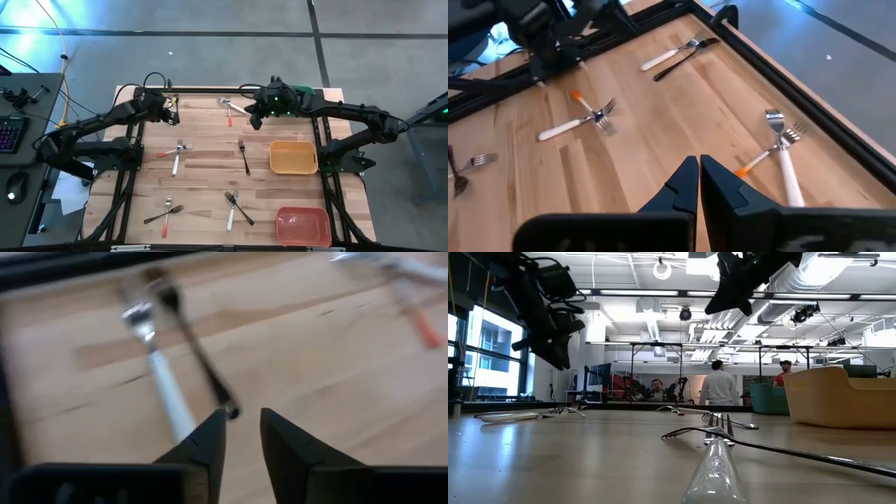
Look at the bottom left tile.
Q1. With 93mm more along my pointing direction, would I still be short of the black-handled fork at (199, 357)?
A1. Yes

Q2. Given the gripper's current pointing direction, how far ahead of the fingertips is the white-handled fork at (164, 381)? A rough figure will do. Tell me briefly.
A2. To be level with the white-handled fork at (164, 381), the gripper must still advance 10cm.

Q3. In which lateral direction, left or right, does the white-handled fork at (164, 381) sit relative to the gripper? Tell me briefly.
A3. Compared with the jaws, the white-handled fork at (164, 381) is off to the left.

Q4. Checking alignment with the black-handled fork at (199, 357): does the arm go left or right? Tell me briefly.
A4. To center on the black-handled fork at (199, 357), the arm must translate left.

